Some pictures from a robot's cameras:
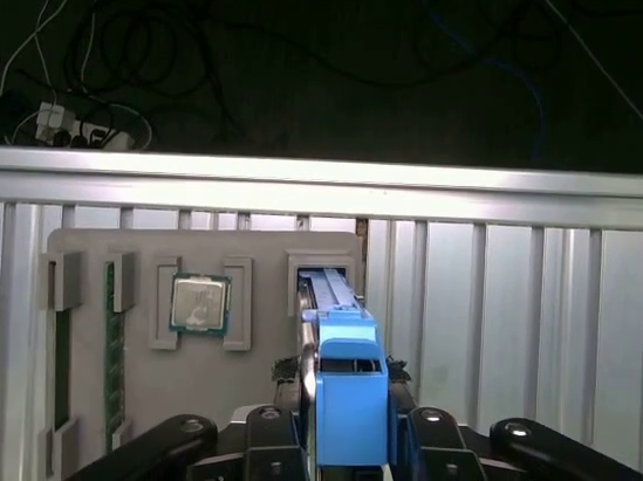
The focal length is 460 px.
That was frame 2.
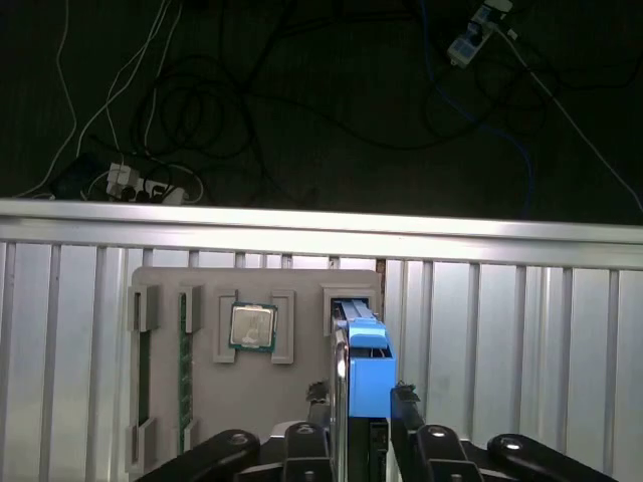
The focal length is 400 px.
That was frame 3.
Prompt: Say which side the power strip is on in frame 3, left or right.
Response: Right.

